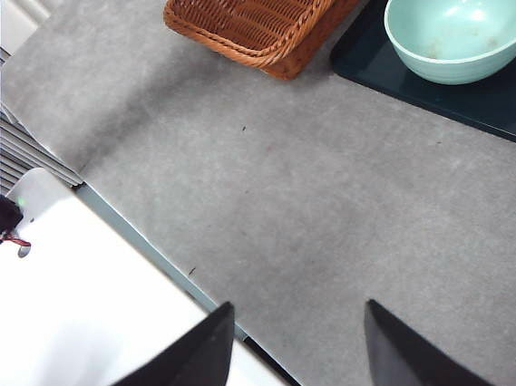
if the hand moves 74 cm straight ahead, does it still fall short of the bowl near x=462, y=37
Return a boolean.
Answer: false
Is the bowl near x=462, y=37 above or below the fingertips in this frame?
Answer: above
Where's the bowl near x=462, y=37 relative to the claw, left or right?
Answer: right
